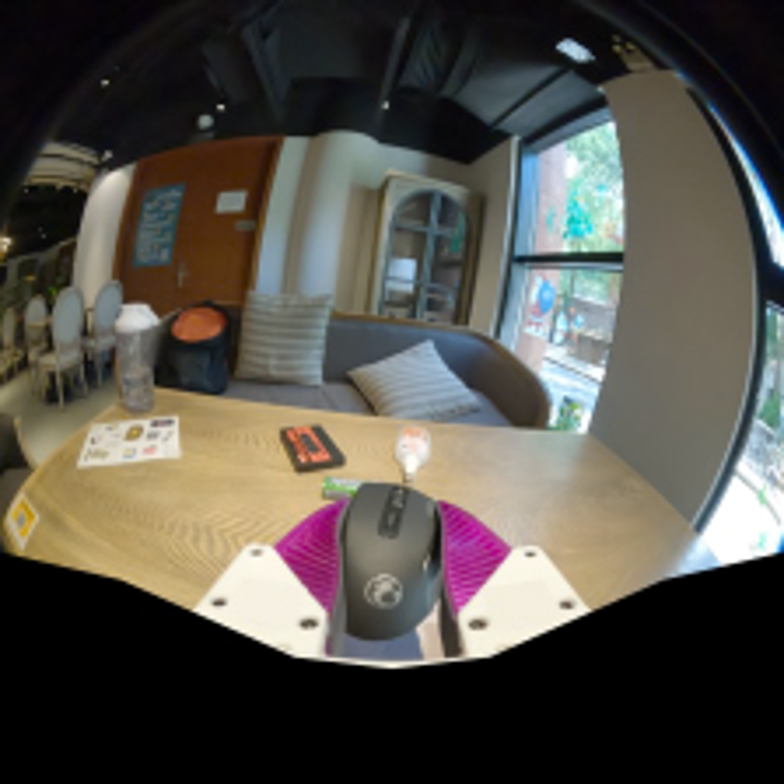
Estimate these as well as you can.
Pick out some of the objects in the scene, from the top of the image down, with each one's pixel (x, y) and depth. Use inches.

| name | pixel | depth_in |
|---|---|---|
| brown wooden door | [215, 257] | 96.8 |
| glass door cabinet | [425, 260] | 93.0 |
| striped pillow | [281, 334] | 52.9 |
| black backpack | [187, 365] | 42.9 |
| striped pillow | [418, 383] | 51.9 |
| gray sofa | [509, 393] | 53.6 |
| black and red box | [309, 449] | 18.5 |
| green battery | [334, 488] | 15.3 |

